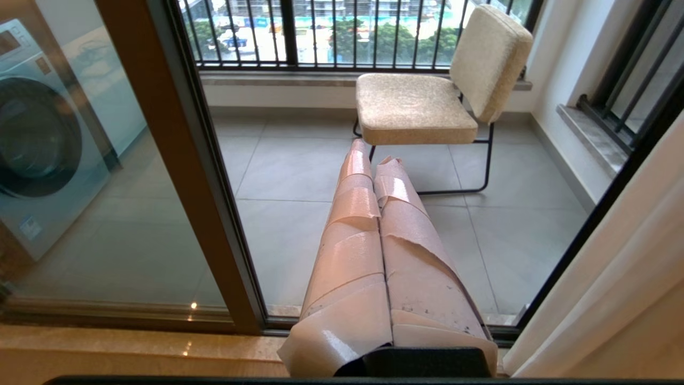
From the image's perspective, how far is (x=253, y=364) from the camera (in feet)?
3.420
